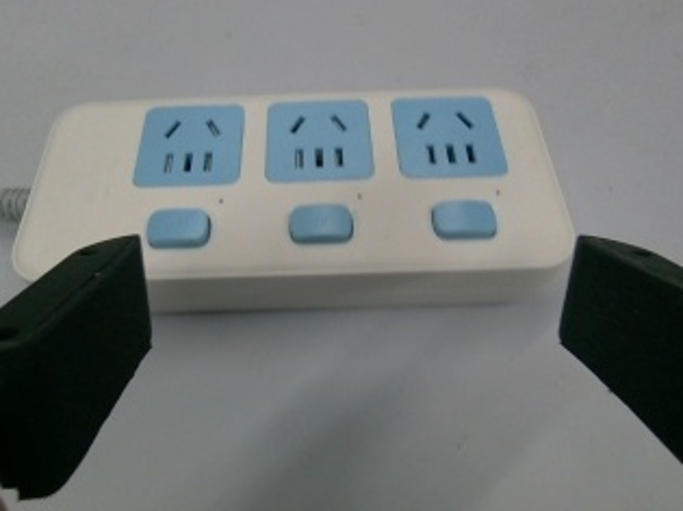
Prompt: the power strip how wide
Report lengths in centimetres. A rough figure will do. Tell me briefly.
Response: About 7 cm, judging by the image.

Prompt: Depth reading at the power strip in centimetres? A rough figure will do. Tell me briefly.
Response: I'd say 14 cm.

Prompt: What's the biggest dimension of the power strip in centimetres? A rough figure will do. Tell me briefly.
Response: I'd say 17 cm.

